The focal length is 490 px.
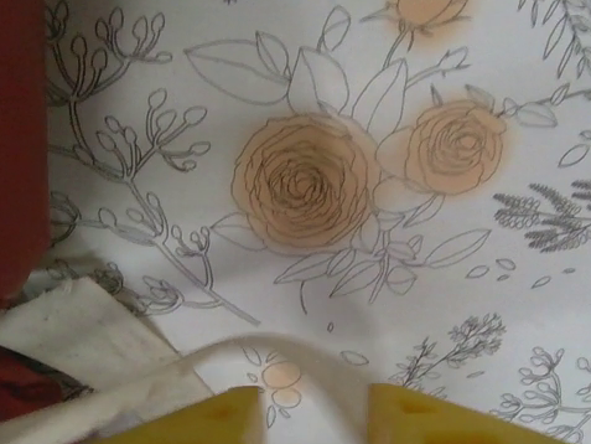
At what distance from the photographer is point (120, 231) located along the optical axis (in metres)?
0.135

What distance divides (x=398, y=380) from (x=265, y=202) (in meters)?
0.077

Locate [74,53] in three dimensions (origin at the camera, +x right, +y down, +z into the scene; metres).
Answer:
(-0.052, -0.040, 0.116)

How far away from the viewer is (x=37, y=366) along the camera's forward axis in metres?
0.137

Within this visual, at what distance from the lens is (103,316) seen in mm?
140

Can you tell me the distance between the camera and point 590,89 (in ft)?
0.406

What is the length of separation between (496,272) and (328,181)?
0.197 feet

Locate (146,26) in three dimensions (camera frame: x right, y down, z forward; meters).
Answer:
(-0.035, -0.046, 0.114)

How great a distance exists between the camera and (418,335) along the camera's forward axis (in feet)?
0.504

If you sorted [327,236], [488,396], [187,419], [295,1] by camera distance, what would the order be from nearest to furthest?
[187,419], [295,1], [327,236], [488,396]

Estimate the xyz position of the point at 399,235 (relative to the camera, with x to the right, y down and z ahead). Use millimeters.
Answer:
(30, 4, 139)

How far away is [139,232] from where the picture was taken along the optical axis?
135mm

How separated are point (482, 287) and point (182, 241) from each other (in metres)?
0.091

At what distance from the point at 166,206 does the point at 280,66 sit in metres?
0.048

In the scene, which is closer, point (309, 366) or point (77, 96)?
point (77, 96)

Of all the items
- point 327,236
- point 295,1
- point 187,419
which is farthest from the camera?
point 327,236

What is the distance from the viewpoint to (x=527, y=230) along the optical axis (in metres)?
0.140

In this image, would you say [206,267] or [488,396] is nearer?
[206,267]

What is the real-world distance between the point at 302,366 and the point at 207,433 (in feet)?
0.286

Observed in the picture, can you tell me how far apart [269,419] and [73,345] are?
0.226 feet

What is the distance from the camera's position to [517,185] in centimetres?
13.4

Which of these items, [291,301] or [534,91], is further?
[291,301]

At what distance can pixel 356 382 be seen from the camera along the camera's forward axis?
160 millimetres
